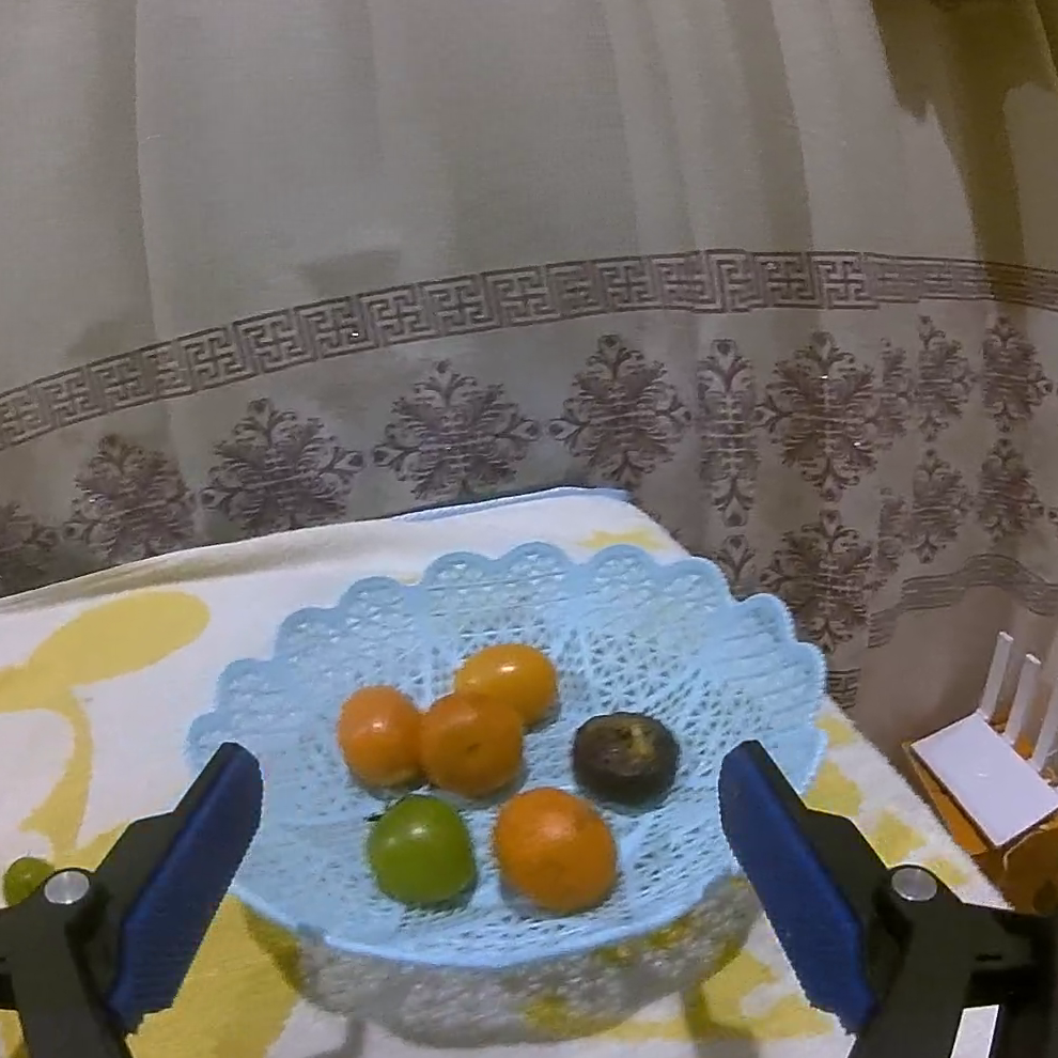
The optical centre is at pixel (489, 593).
How is the white router positioned relative to the camera? Give its x, y, z in cm, where the axes are x right, y down, z forward.
Answer: (70.8, 26.2, 68.0)
